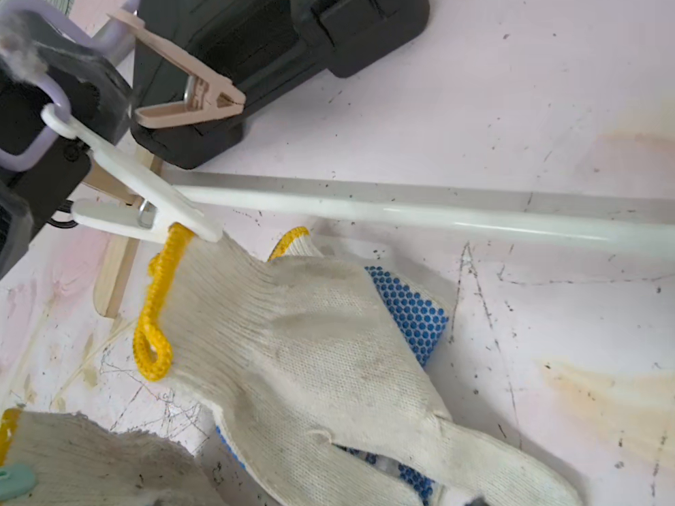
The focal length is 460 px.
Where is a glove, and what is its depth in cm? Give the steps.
Pixel: (346, 376)
Edge pixels: (269, 492), (409, 344)
Size in pixels = sqrt((409 - 269)^2 + (492 - 344)^2) = 204 px
Physical size: about 8.6 cm
Distance from the camera = focal length * physical size / size in pixels = 460 * 8.6 / 204 = 19.4 cm
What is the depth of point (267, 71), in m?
0.308
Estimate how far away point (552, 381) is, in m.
0.206
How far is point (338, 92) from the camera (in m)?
0.322
